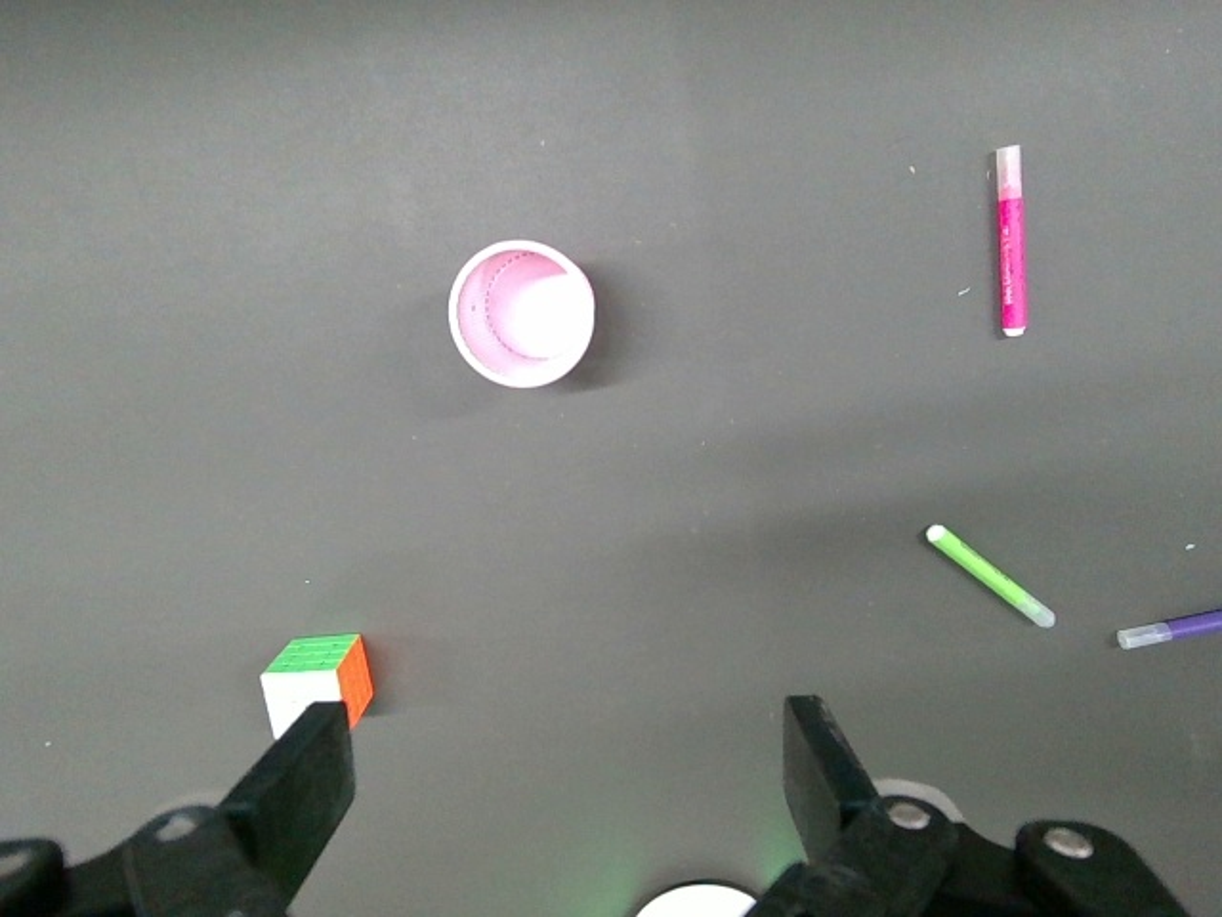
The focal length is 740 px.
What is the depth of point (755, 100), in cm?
51.2
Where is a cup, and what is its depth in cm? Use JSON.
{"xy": [520, 297], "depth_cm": 54.7}
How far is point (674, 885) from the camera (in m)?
0.69
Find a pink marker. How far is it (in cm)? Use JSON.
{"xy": [1012, 247], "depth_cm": 52.8}
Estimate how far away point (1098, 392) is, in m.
0.56
